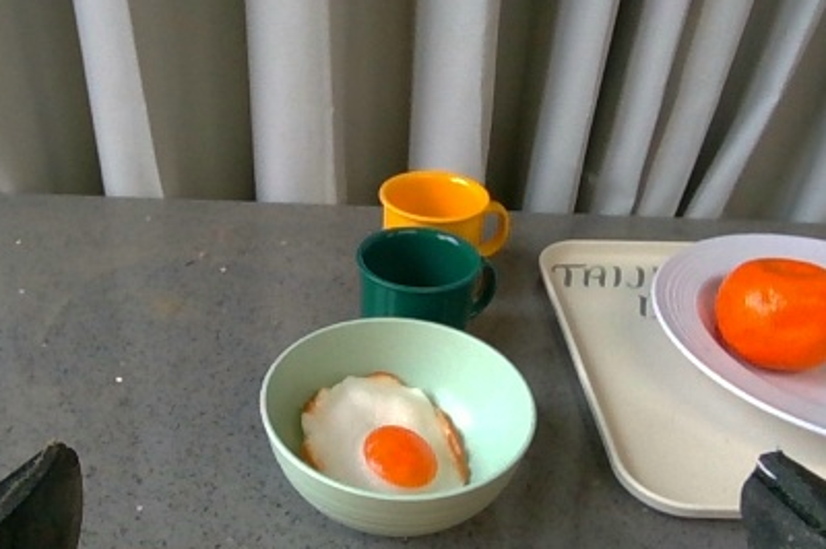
How wide is the pale green bowl at <482, 391>, so I know how far to open the claw (cm)? -> roughly 12.5 centimeters
Camera distance of the fried egg at <376, 434> (cm)? -> That's 41.5 centimeters.
